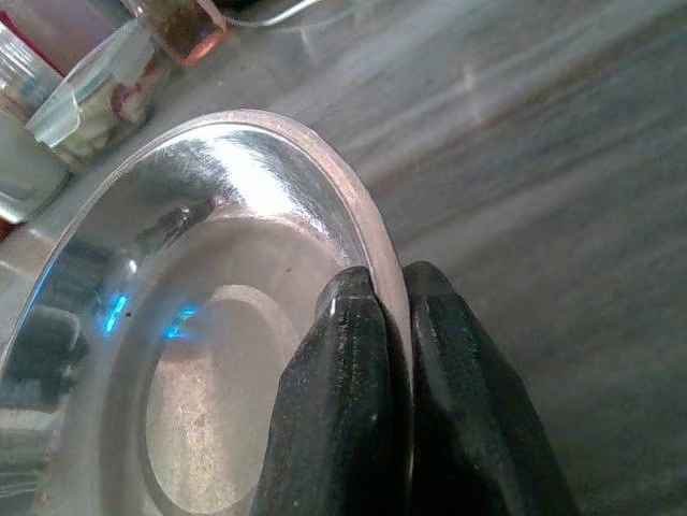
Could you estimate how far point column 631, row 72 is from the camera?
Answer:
I'd estimate 126 mm.
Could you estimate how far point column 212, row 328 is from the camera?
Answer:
I'd estimate 157 mm.
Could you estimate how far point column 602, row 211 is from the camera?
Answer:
I'd estimate 108 mm.
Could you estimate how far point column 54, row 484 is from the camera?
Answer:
I'd estimate 157 mm.
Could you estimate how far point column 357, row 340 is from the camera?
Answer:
I'd estimate 66 mm.
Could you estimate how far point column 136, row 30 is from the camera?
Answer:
I'd estimate 452 mm.
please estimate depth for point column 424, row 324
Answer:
70 mm from the camera.
